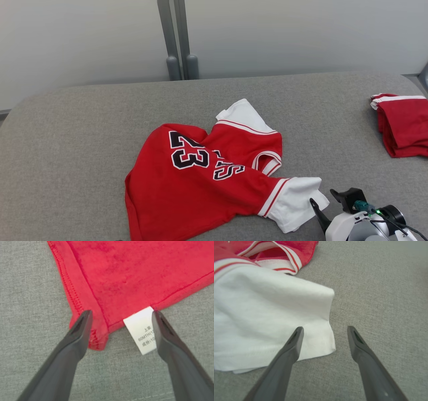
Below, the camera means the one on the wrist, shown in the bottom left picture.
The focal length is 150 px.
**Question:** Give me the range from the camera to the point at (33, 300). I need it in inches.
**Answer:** 5.6 in or so.

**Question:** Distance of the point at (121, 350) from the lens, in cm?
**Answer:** Around 13.5 cm.

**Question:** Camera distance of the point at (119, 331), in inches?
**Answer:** 5.4 in.

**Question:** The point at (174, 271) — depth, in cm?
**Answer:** About 13.5 cm.

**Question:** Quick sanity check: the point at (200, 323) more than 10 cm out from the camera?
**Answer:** yes

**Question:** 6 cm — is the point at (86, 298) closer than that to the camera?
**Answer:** no

